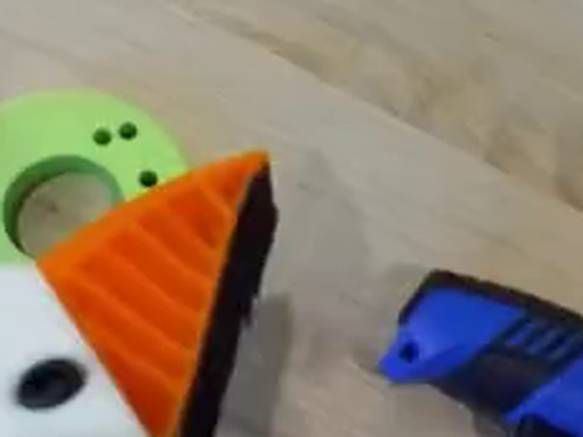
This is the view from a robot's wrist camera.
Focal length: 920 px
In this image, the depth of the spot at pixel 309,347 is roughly 14 inches.
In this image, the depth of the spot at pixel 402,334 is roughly 13 inches.
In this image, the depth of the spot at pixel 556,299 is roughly 14 inches.
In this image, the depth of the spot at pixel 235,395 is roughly 13 inches.
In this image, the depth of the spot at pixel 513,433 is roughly 13 inches.
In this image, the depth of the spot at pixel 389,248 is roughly 14 inches.
